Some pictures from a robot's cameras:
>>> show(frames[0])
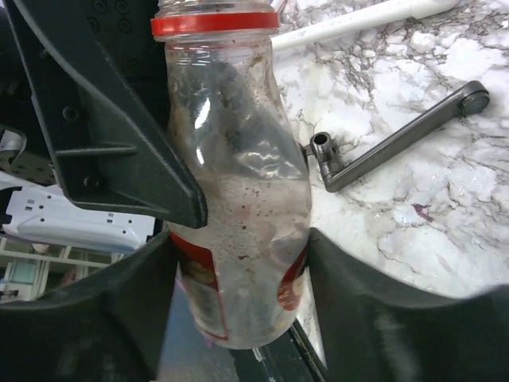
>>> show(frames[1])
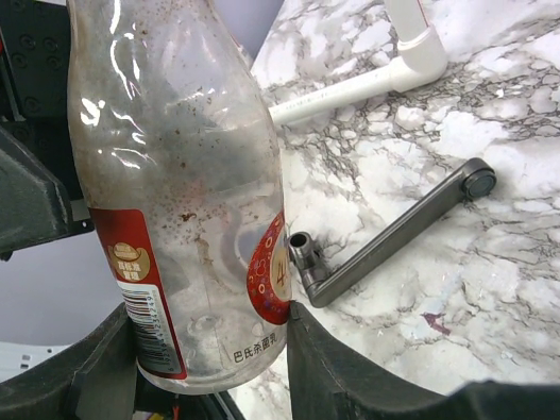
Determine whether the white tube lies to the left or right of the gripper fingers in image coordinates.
right
